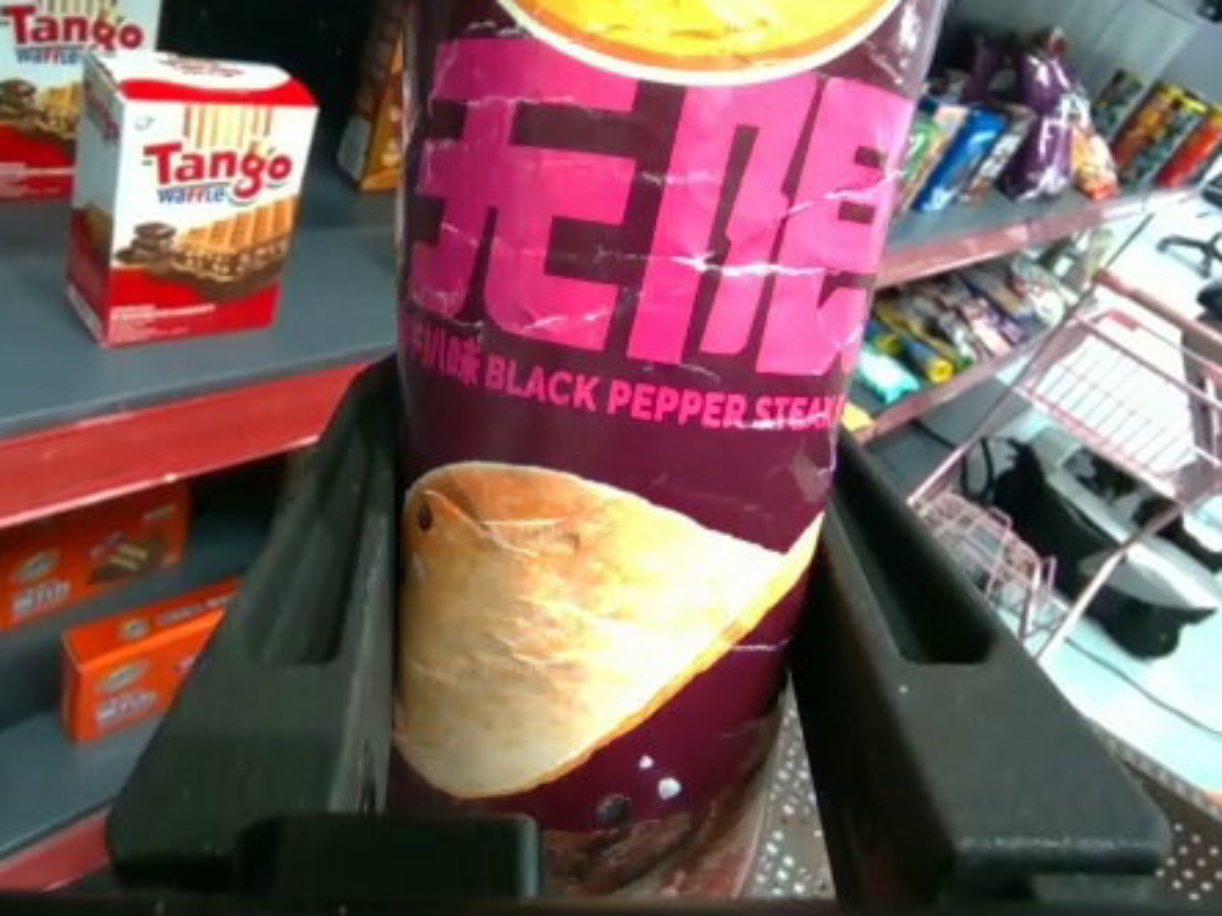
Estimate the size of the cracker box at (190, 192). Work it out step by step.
Actual size ≈ 14.2 cm
Edge pixels: (176, 336), (204, 62)
Size in pixels = √((204 - 176)² + (336 - 62)²) = 275 px
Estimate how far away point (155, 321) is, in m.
0.469
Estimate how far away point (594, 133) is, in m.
0.075
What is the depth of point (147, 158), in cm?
40.6
